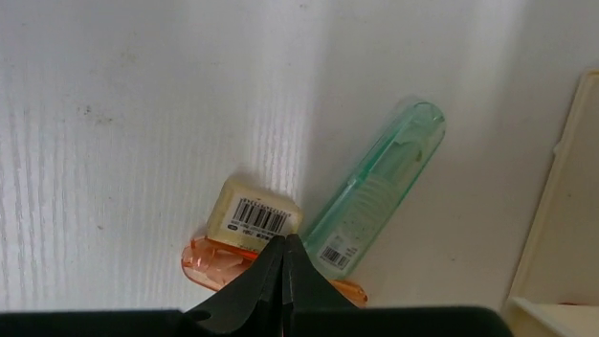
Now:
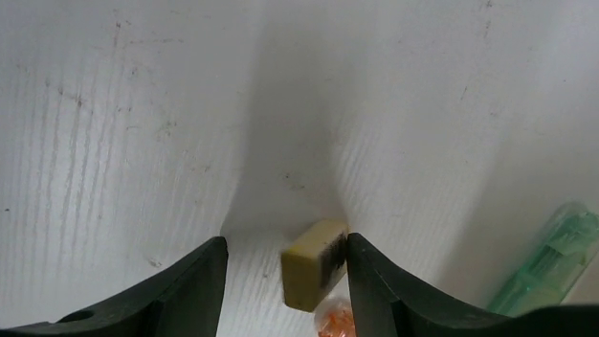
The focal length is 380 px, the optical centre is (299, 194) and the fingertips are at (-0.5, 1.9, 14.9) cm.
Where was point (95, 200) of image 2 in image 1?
out of view
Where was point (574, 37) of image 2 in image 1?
out of view
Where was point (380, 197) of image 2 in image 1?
[204, 116]
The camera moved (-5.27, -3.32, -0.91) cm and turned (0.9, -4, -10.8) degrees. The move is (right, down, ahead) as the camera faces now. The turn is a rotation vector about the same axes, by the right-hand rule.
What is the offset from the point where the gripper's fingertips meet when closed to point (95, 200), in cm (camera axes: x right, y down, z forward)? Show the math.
Match in image 1: out of view, so can't triangulate
Depth ≈ 13.8 cm
Right of the camera = (x - centre x) * depth / focal length = (95 - 299) * 13.8 / 380 = -7.4 cm
Down from the camera = (y - centre y) * depth / focal length = (200 - 194) * 13.8 / 380 = 0.2 cm
Offset = (right, down, depth) - fingertips = (-7.4, 0.2, 13.8) - (-0.5, 1.9, 14.9) = (-6.9, -1.7, -1.1) cm
Would the fingertips close on that exact spot? no
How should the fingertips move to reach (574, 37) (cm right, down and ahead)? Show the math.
Match in image 1: out of view, so can't triangulate
Depth ≈ 14.2 cm
Right of the camera = (x - centre x) * depth / focal length = (574 - 299) * 14.2 / 380 = 10.3 cm
Down from the camera = (y - centre y) * depth / focal length = (37 - 194) * 14.2 / 380 = -5.9 cm
Offset = (right, down, depth) - fingertips = (10.3, -5.9, 14.2) - (-0.5, 1.9, 14.9) = (10.8, -7.8, -0.7) cm
Would the fingertips close on that exact spot? no
